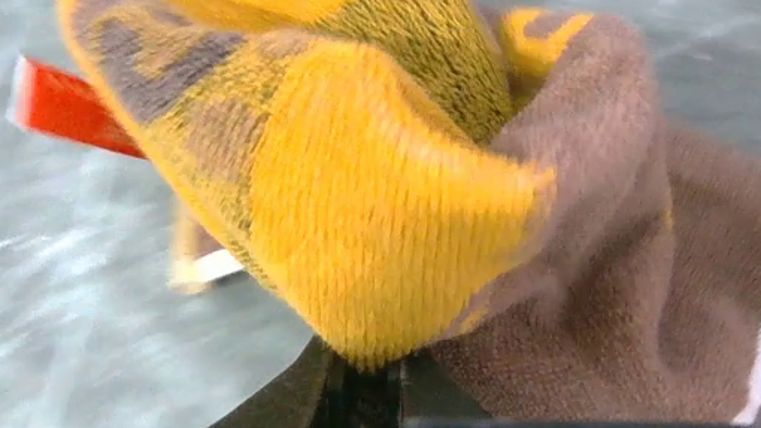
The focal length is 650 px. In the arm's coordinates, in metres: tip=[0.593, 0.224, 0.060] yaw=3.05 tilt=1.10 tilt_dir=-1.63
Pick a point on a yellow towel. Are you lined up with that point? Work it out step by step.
Yellow towel: at (357, 166)
Spot straight below the gripper: (379, 333)
Offset right in the picture ≈ 0.003 m
Offset up in the picture ≈ 0.018 m
Picture right, in the arm's axes = (cos(yaw), sin(yaw)) = (cos(3.05), sin(3.05)) = (-0.996, 0.091)
Picture up, in the arm's axes = (-sin(yaw), cos(yaw)) = (-0.091, -0.996)
Move = offset right × picture right + offset up × picture up = 0.003 × (-0.996, 0.091) + 0.018 × (-0.091, -0.996) = (-0.005, -0.018) m
New position = tip + move = (0.593, 0.224) + (-0.005, -0.018) = (0.588, 0.206) m
Distance to move = √((-0.005)² + (-0.018)²) = 0.019 m
Lined up (within 0.02 m)? 0.019 < 0.02, so yes
